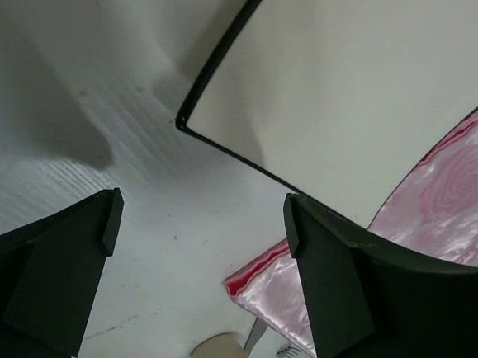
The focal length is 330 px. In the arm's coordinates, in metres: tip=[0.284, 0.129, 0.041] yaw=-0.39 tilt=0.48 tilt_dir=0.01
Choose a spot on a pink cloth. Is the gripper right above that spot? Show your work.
Pink cloth: at (429, 215)
Spot straight below the gripper: (177, 161)
Offset right in the picture ≈ 0.291 m
Offset up in the picture ≈ -0.176 m
Picture right, in the arm's axes = (cos(yaw), sin(yaw)) = (cos(-0.39), sin(-0.39)) = (0.925, -0.380)
Picture up, in the arm's axes = (-sin(yaw), cos(yaw)) = (0.380, 0.925)
Move = offset right * picture right + offset up * picture up = 0.291 * (0.925, -0.380) + (-0.176) * (0.380, 0.925) = (0.202, -0.273) m
New position = tip + move = (0.284, 0.129) + (0.202, -0.273) = (0.486, -0.144) m
Length of the move = sqrt(0.202^2 + (-0.273)^2) = 0.340 m
Lined up (within 0.02 m)? 0.340 >= 0.02, so no
